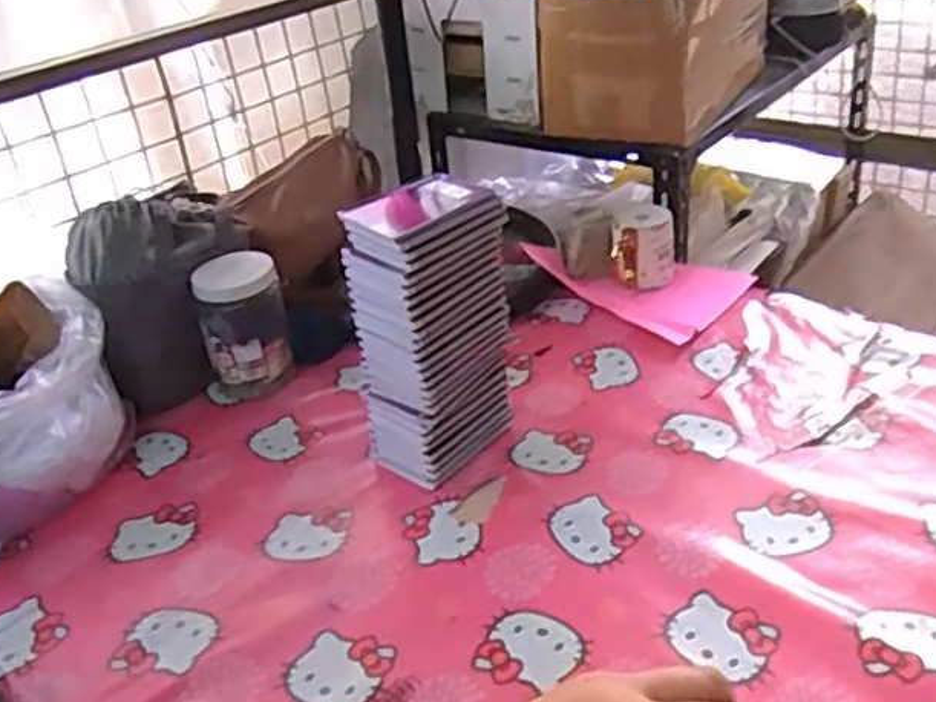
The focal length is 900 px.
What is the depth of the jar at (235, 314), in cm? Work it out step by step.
Edges: (227, 253), (260, 395)
Physical size: about 18.0 cm
Size in the image = sqrt((260 - 227)^2 + (395 - 253)^2) = 146 px
Depth = focal length * physical size / size in the image = 900 * 18.0 / 146 = 111.0 cm
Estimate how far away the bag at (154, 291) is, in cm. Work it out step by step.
Edges: (157, 194), (156, 415)
Physical size: about 27.1 cm
Size in the image = sqrt((157 - 156)^2 + (415 - 194)^2) = 221 px
Depth = focal length * physical size / size in the image = 900 * 27.1 / 221 = 110.4 cm
